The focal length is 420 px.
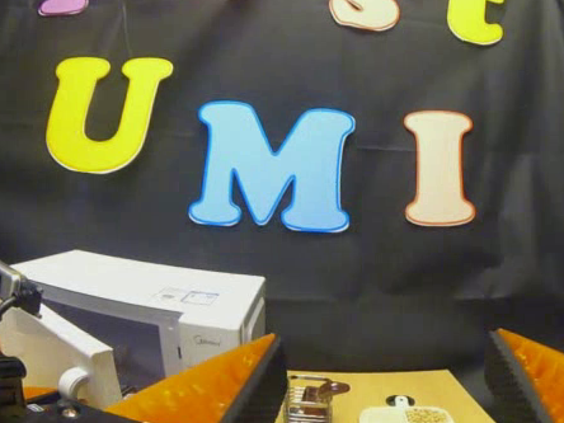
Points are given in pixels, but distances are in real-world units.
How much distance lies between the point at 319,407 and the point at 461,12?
3.467 ft

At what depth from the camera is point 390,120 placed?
864 millimetres

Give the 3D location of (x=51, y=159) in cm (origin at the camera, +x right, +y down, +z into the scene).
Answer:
(-56.1, -11.7, 85.9)

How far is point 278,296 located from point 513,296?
53.6 cm

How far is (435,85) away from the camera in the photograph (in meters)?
0.864

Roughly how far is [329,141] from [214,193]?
28.0 cm

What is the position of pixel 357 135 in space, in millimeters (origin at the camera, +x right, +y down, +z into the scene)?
(163, -189, 865)

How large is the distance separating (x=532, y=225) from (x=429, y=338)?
38.2cm

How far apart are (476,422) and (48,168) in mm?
1045

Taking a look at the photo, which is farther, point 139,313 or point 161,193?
point 161,193

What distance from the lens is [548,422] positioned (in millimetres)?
78

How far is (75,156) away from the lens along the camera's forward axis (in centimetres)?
85.9

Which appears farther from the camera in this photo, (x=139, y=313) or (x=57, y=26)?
(x=57, y=26)

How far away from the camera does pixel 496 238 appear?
836 mm

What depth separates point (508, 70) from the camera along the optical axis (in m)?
0.845

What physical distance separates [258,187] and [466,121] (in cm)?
50.9

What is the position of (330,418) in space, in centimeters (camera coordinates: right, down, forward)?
(5.2, 35.6, 54.3)

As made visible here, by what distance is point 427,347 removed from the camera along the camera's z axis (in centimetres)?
83.0

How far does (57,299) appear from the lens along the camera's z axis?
20.59 inches

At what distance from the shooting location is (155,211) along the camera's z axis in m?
0.862

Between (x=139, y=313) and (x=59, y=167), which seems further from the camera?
(x=59, y=167)
